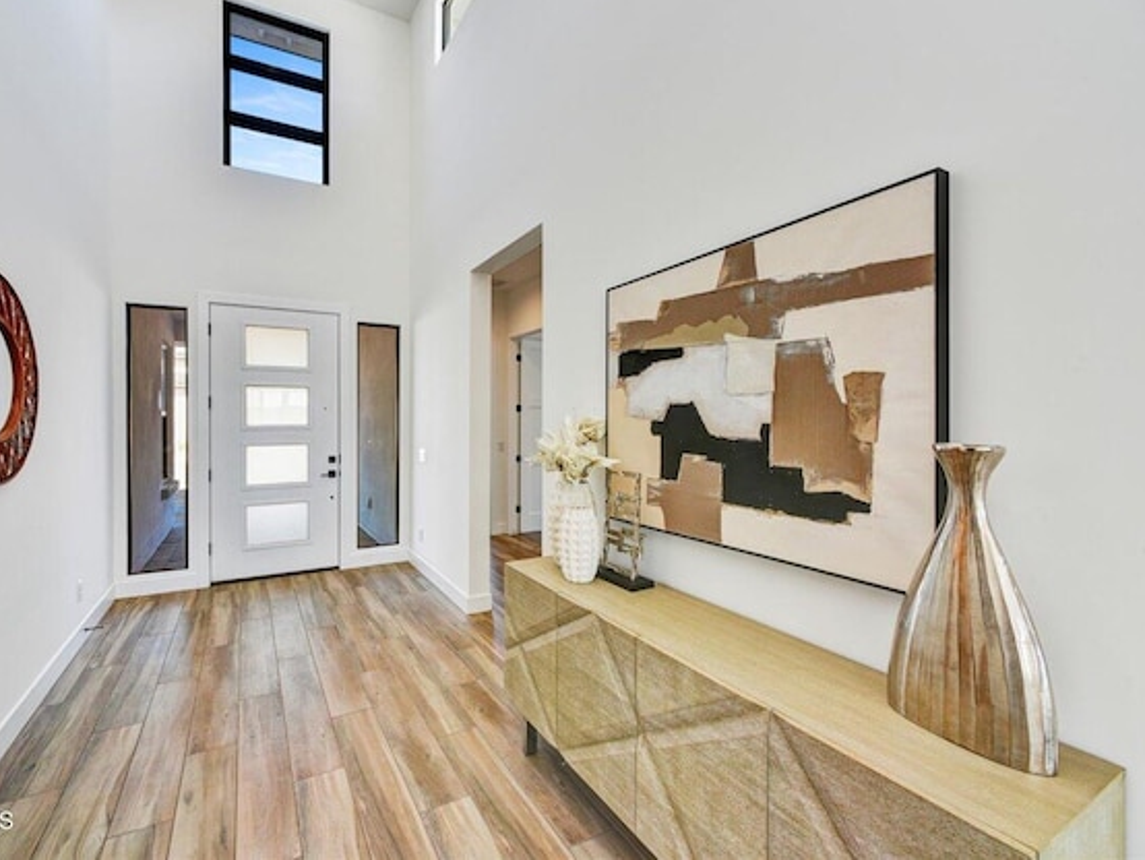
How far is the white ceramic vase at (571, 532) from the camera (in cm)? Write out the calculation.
Opposite edges: (575, 481), (575, 584)
True size: about 38.6 cm
Size in pixels = 584 - 481 = 103 px
Focal length: about 520 px
Depth = focal length * true size / size in pixels = 520 * 38.6 / 103 = 194.9 cm
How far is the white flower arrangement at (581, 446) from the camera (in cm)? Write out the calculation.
Opposite edges: (533, 460), (604, 424)
True size: about 31.7 cm
Size in pixels = sqrt((604 - 533)^2 + (460 - 424)^2) = 80 px
Depth = focal length * true size / size in pixels = 520 * 31.7 / 80 = 206.1 cm
